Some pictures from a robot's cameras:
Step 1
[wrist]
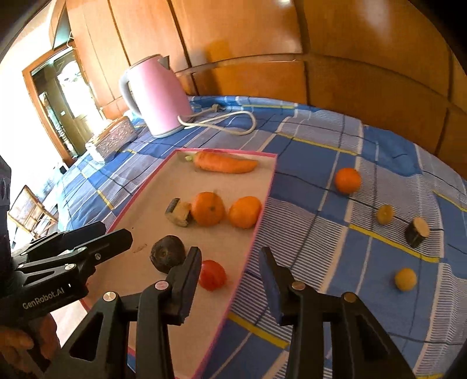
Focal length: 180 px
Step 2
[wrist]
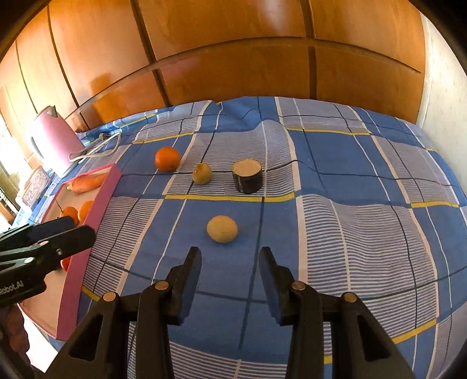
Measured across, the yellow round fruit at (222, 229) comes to 2.9 cm.
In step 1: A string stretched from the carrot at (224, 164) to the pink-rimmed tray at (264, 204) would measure 11.1 cm.
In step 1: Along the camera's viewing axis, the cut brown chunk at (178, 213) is 21.5 cm out.
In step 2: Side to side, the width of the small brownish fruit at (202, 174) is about 2.5 cm.
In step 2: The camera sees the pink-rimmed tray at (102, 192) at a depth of 23.1 cm.
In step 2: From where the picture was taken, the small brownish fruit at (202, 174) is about 21.9 cm away.
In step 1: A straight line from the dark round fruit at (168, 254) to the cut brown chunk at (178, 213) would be 5.6 cm long.
